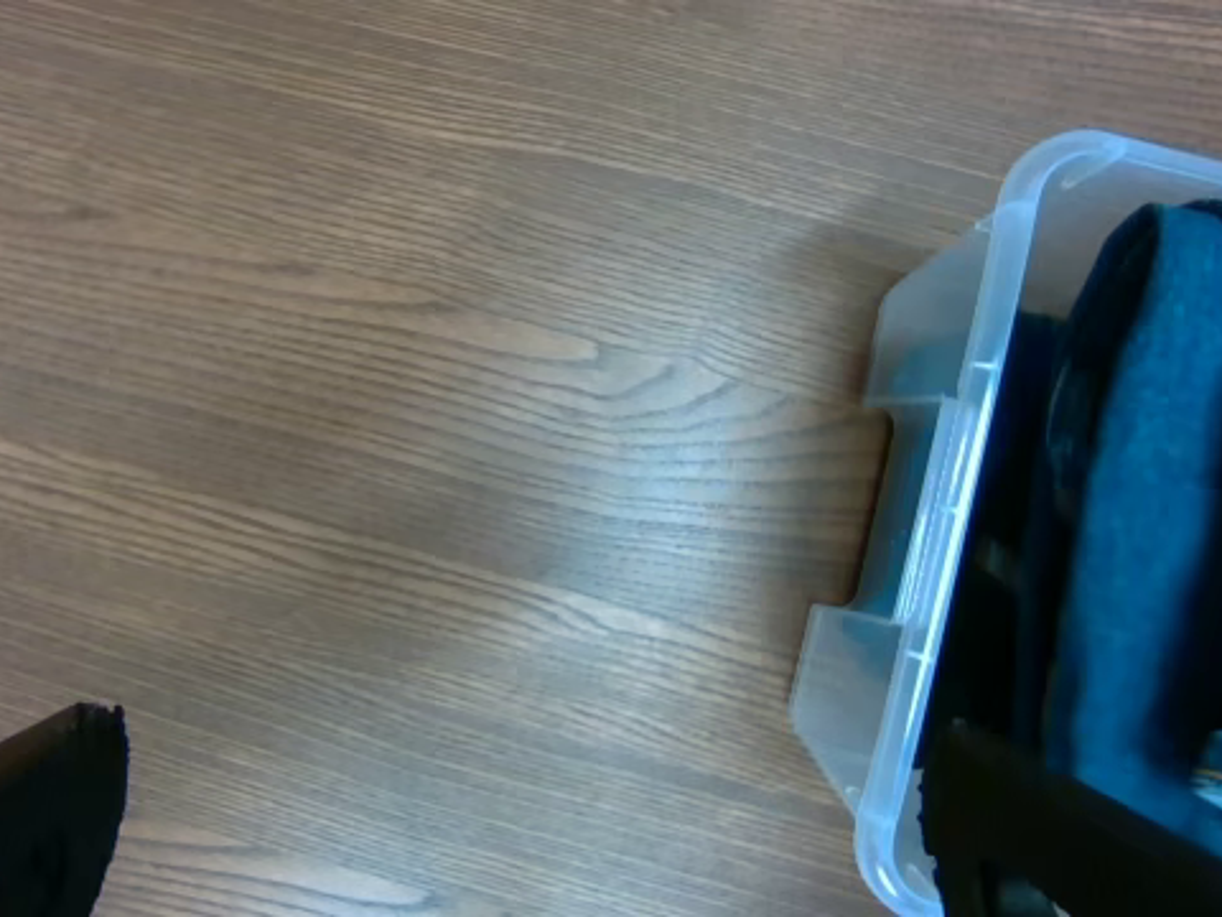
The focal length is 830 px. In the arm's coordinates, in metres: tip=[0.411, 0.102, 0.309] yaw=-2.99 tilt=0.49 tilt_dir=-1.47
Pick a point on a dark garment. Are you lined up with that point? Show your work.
Dark garment: pixel (1187, 403)
Where the gripper would land: (501, 550)
Gap right in the image ≈ 0.221 m
Gap up in the image ≈ 0.059 m
Image right, in the arm's axes = (cos(yaw), sin(yaw)) = (cos(-2.99), sin(-2.99)) = (-0.989, -0.151)
Image up, in the arm's axes = (-sin(yaw), cos(yaw)) = (0.151, -0.989)
Move = gap right × image right + gap up × image up = 0.221 × (-0.989, -0.151) + 0.059 × (0.151, -0.989) = (-0.210, -0.092) m
New position = tip + move = (0.411, 0.102) + (-0.210, -0.092) = (0.201, 0.010) m
Distance to move = √((-0.210)² + (-0.092)²) = 0.229 m
Lined up (within 0.02 m)? 0.229 ≥ 0.02, so no
